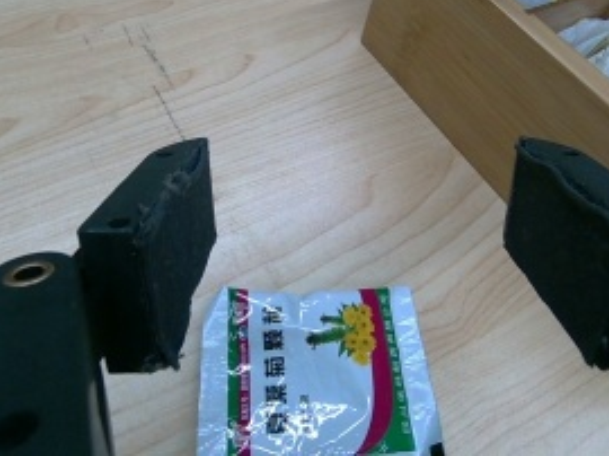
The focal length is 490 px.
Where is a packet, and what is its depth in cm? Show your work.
Pixel: (314, 371)
Edges: (201, 371), (427, 371)
Span in the image = 427 - 201 = 226 px
Physical span ≈ 8.0 cm
Distance = focal length * physical span / span in the image = 490 * 8.0 / 226 = 17.3 cm
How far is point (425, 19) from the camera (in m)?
0.236
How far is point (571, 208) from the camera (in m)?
0.085
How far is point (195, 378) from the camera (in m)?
0.169
